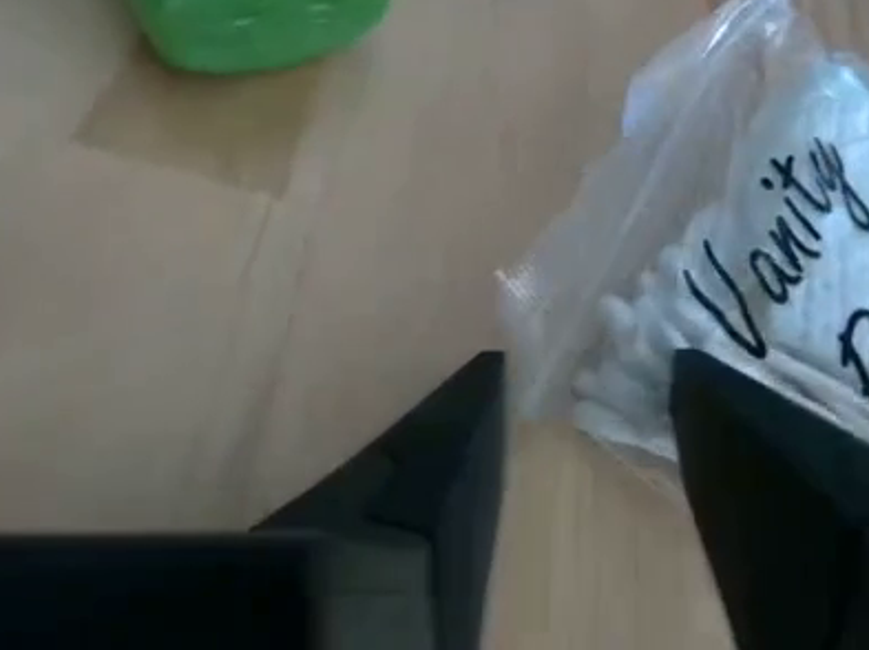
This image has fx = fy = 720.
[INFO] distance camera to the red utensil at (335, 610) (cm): No red utensil in this image
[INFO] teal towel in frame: 0
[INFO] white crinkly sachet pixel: (850, 275)
